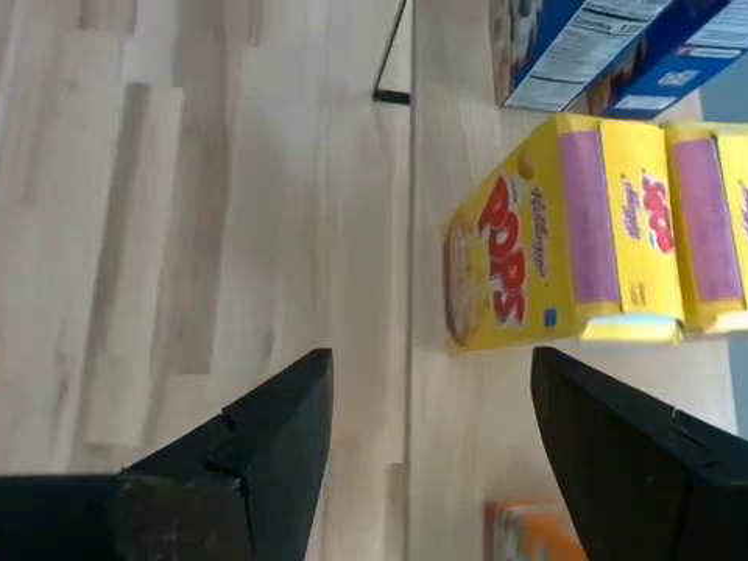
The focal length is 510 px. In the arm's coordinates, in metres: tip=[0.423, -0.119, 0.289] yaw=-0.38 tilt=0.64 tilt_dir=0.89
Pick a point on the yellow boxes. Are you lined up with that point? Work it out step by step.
Yellow boxes: pixel (694, 226)
Spot straight below the gripper: (323, 396)
Offset right in the image ≈ 0.093 m
Offset up in the image ≈ 0.048 m
Image right, in the arm's axes = (cos(yaw), sin(yaw)) = (cos(-0.38), sin(-0.38)) = (0.929, -0.371)
Image up, in the arm's axes = (-sin(yaw), cos(yaw)) = (0.371, 0.929)
Move = offset right * image right + offset up * image up = 0.093 * (0.929, -0.371) + 0.048 * (0.371, 0.929) = (0.104, 0.010) m
Goal = tip + move = (0.423, -0.119) + (0.104, 0.010) = (0.527, -0.109) m
Length of the move = sqrt(0.104^2 + 0.010^2) = 0.104 m
Lined up (within 0.02 m)? 0.104 >= 0.02, so no
